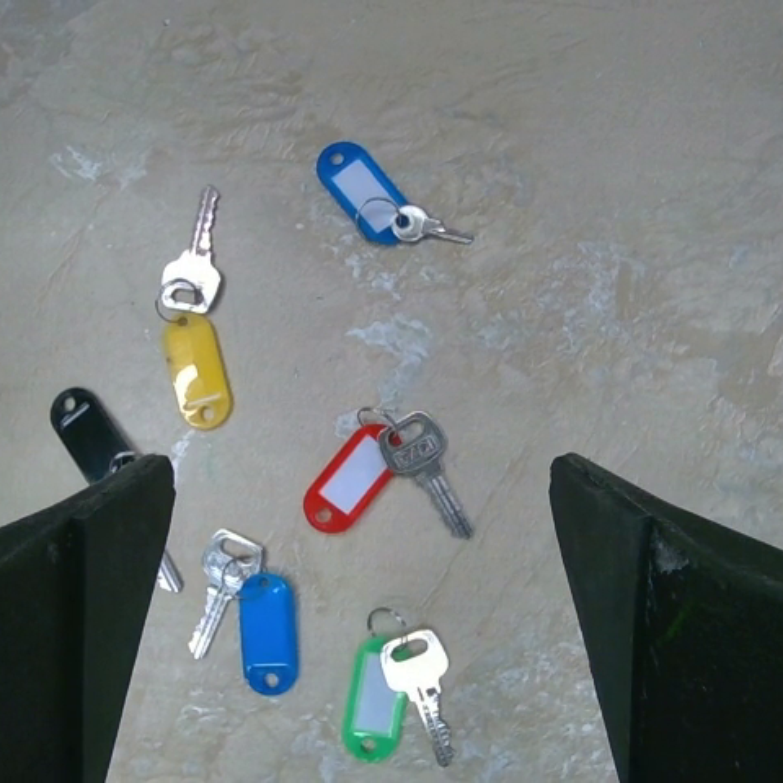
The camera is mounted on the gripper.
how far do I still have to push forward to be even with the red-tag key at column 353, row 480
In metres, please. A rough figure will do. The red-tag key at column 353, row 480: 0.05 metres.
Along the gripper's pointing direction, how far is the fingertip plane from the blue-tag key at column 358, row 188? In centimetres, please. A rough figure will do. 15 centimetres or so.
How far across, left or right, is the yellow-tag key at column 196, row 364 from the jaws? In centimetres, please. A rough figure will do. Should be 7 centimetres to the left.
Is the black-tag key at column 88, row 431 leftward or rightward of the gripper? Confirmed: left.
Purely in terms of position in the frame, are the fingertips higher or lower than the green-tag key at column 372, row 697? The fingertips are higher in the frame.
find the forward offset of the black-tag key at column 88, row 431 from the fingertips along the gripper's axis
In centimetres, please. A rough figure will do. 8 centimetres from the fingertips.
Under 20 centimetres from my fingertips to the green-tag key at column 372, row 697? yes
